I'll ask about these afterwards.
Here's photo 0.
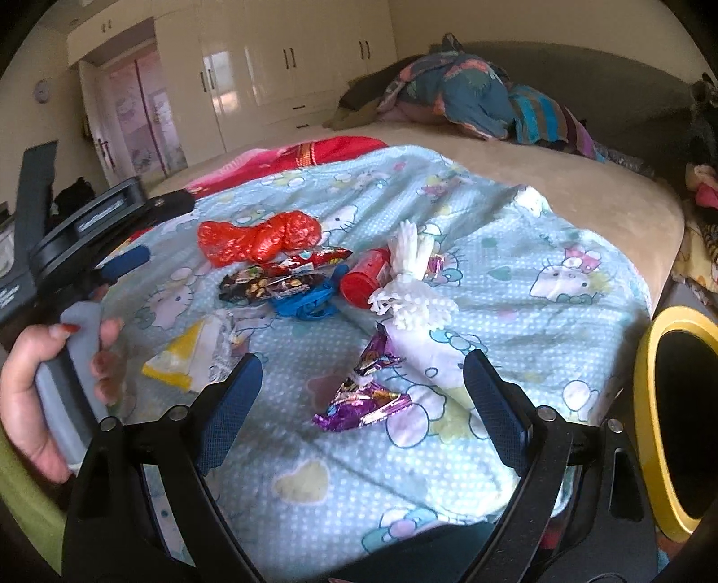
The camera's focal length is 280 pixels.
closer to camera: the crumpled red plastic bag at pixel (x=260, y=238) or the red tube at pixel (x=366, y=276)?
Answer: The red tube.
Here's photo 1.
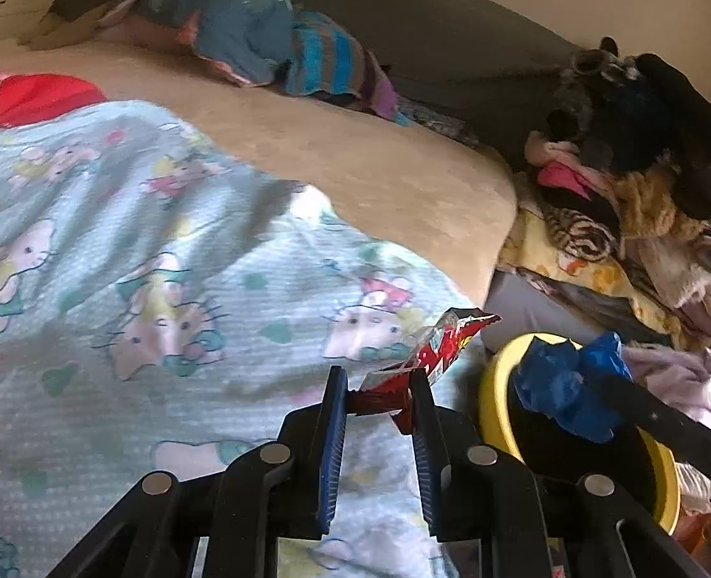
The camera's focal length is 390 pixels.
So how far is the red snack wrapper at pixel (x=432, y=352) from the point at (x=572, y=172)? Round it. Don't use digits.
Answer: Forty-one inches.
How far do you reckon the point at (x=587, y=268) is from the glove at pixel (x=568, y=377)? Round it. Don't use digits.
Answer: Thirty-six inches.
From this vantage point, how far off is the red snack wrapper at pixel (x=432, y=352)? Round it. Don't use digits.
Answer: Six inches.
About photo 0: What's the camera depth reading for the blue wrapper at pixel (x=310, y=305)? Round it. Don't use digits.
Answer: Ten inches.
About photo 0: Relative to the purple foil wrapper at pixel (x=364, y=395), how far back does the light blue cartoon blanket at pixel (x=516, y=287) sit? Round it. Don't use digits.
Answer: Three inches.
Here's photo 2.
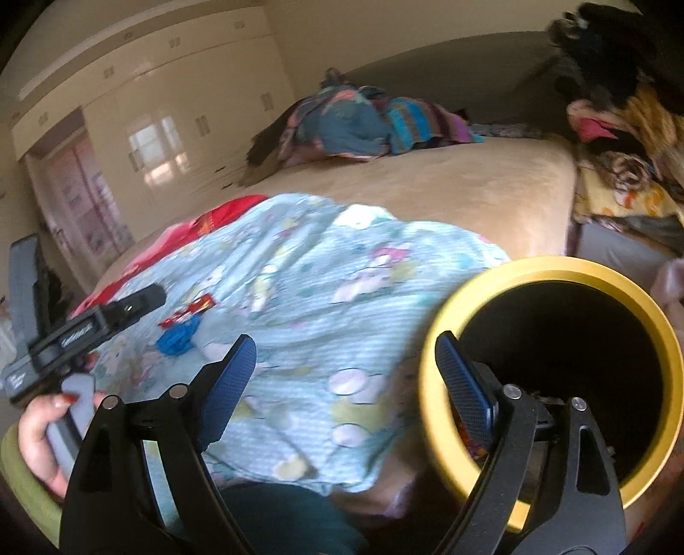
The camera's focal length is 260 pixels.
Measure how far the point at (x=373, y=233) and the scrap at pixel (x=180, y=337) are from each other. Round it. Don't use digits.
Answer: Thirteen inches.
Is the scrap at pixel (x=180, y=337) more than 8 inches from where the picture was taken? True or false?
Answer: True.
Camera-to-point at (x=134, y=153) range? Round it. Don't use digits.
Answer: Seventy-three inches.
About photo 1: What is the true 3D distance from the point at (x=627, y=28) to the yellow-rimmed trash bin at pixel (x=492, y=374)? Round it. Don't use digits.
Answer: Seventy-three inches.
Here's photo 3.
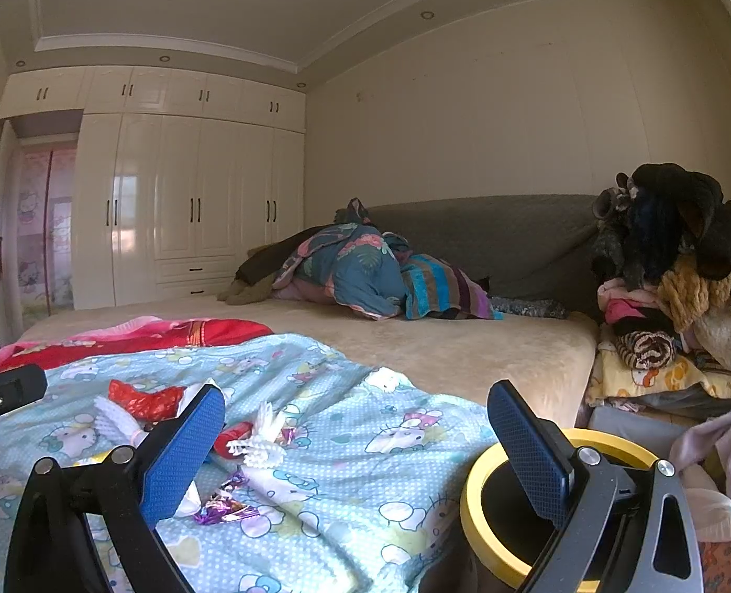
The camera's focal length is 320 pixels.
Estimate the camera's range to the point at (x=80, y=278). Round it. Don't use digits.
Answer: Seventy-five inches.
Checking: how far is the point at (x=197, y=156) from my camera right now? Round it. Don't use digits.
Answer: Ninety-nine inches.
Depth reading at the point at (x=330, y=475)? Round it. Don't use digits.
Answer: Thirteen inches.
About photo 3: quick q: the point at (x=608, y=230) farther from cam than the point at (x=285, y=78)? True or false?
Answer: False.
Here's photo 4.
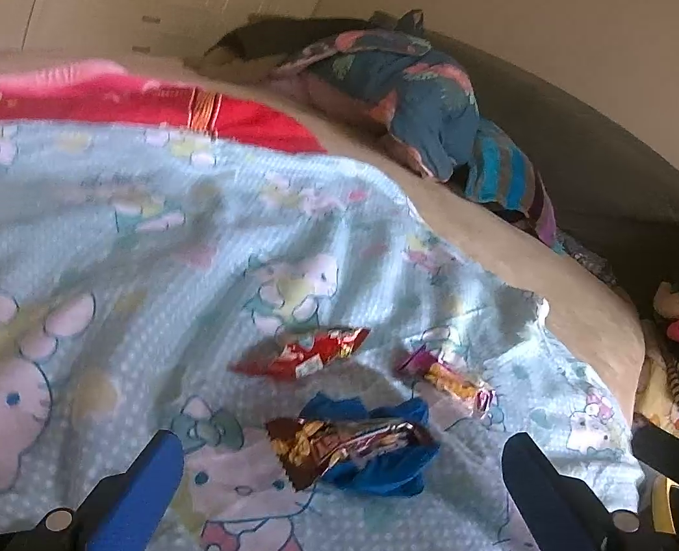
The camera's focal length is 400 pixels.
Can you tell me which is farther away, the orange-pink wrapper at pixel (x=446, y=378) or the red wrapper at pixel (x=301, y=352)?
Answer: The orange-pink wrapper.
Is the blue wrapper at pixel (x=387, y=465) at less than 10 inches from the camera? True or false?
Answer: True.
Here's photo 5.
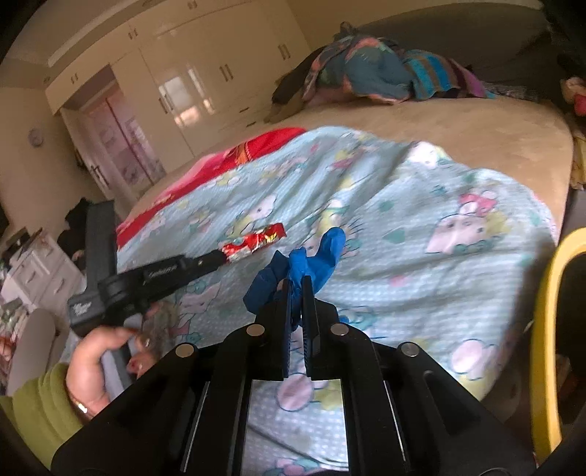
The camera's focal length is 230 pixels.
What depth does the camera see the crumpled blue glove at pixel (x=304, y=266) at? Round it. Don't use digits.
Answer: Five inches.
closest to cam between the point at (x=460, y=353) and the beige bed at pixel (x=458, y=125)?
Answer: The point at (x=460, y=353).
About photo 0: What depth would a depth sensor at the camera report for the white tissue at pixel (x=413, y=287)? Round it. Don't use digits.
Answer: Eight inches.
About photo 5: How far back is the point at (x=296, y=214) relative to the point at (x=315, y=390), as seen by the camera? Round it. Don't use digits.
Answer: Eight inches.
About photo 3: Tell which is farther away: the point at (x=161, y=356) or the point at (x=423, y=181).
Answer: The point at (x=423, y=181).
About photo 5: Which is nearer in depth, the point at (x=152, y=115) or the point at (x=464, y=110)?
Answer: The point at (x=464, y=110).
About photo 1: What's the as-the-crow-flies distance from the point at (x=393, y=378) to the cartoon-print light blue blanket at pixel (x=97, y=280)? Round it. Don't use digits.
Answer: Ten inches.
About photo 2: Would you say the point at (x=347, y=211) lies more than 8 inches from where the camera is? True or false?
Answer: True.
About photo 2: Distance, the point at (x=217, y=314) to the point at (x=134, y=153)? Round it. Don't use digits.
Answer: One hundred eight inches.
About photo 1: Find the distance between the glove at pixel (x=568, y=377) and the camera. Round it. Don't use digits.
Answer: Seven inches.
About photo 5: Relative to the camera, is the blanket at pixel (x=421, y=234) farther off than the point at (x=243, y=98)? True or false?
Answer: False.
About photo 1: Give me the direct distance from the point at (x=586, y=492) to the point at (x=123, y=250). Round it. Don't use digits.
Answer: Fourteen inches.
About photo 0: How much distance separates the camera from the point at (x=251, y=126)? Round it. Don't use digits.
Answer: Eighty-six inches.
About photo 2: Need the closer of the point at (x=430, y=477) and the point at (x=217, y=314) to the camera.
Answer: The point at (x=430, y=477).
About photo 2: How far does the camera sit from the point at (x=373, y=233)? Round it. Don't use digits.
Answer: Sixteen inches.
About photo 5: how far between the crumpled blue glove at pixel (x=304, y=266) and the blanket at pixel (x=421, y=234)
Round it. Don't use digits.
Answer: Seven inches.
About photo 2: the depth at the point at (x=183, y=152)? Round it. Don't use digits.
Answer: Eighty-six inches.
